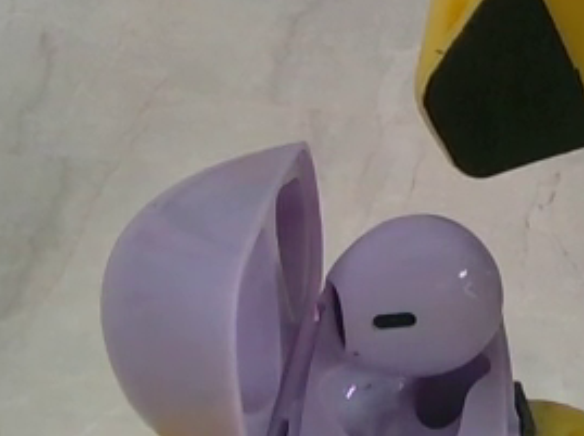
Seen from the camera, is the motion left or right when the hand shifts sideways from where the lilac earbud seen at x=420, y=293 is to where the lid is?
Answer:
left
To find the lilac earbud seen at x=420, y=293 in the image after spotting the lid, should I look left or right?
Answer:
right
